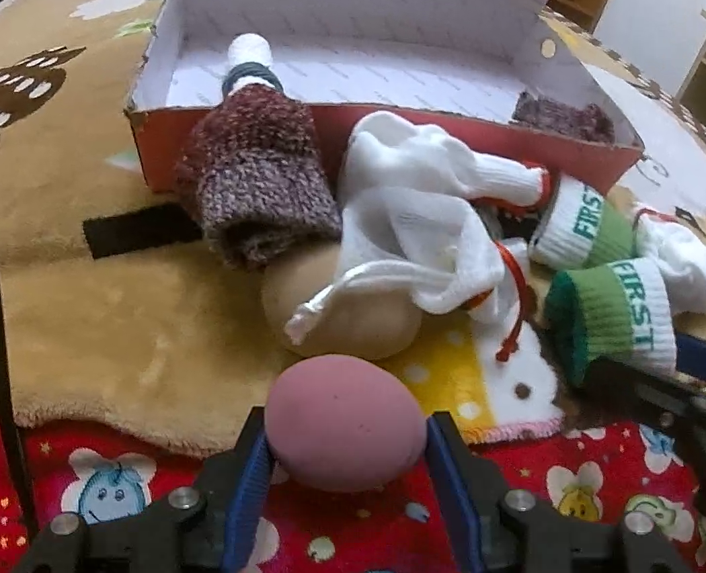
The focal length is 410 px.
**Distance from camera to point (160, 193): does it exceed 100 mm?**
Yes.

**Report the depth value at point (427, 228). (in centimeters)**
It's 12.0 cm away.

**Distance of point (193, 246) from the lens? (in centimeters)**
16.8 cm, roughly.

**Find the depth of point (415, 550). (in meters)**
Close to 0.115 m.

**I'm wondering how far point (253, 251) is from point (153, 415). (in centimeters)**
That's roughly 6.3 cm.

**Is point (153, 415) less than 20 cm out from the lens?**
Yes.

